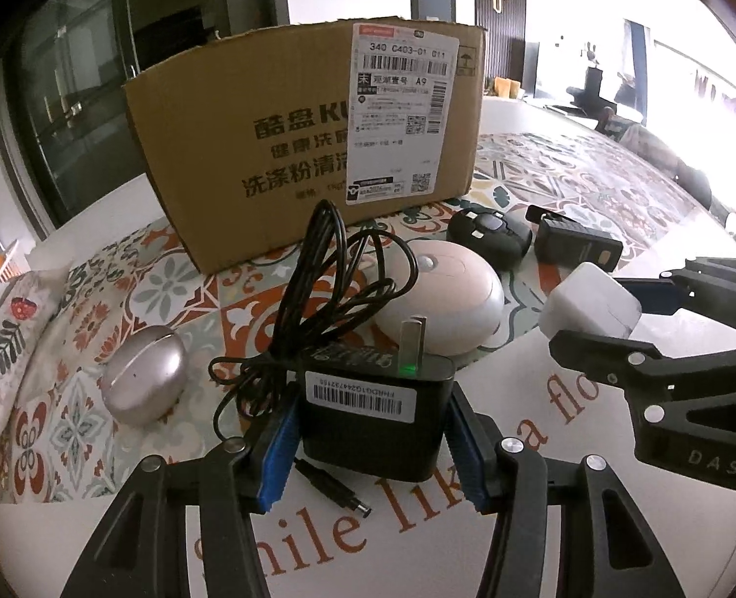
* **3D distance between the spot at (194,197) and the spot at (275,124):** 6.5 cm.
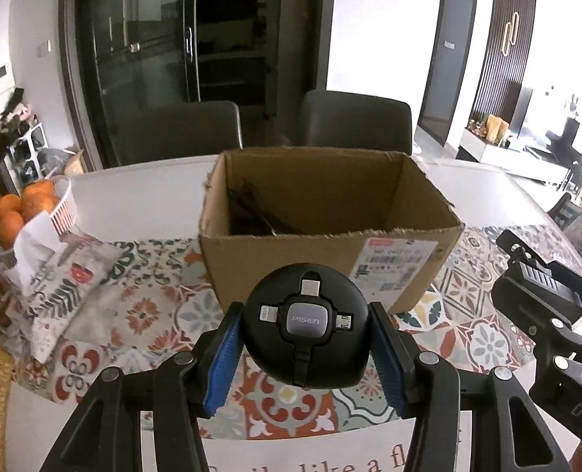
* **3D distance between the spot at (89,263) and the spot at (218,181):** 24.4 cm.
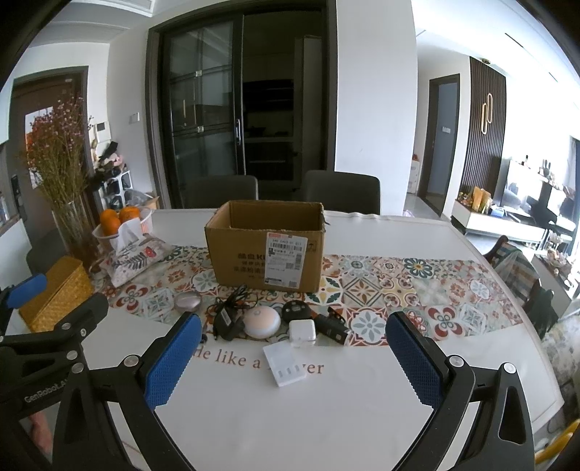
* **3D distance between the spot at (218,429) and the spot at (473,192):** 301.4 cm.
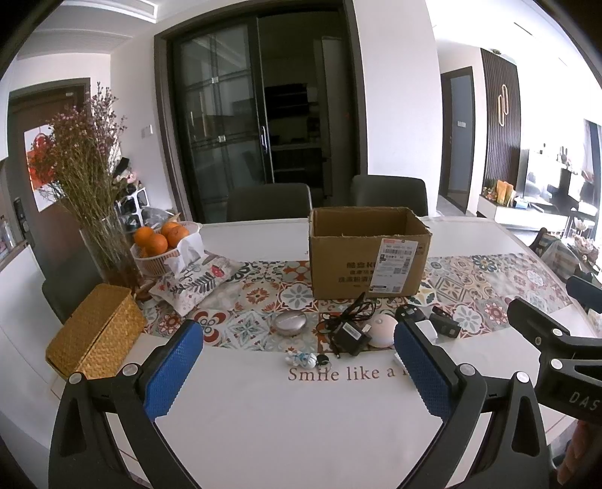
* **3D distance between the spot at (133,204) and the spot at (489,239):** 235.1 cm.
